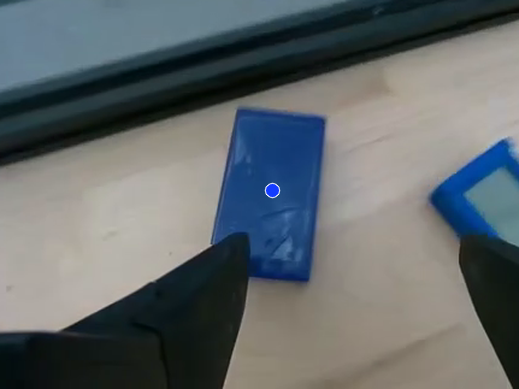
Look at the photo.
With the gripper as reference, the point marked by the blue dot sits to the left.
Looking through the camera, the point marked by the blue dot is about 15 cm away.
